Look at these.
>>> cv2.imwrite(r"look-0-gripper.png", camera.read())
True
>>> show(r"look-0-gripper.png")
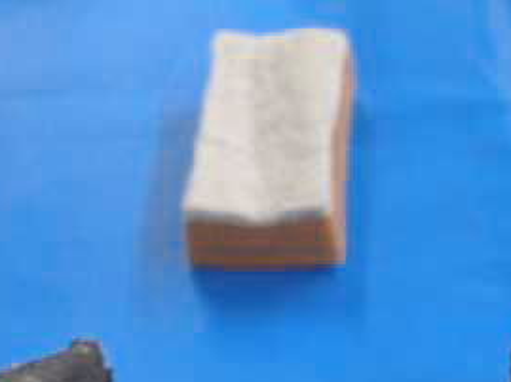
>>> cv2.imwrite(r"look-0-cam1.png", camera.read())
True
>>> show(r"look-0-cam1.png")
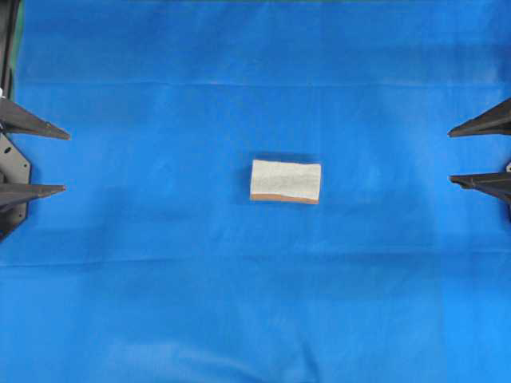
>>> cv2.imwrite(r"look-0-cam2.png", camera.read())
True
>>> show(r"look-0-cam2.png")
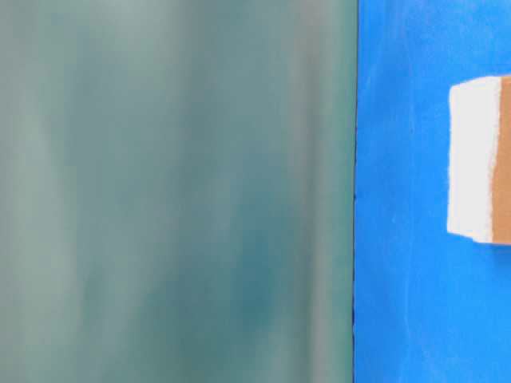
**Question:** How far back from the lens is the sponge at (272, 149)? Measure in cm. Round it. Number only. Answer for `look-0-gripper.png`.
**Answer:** 46

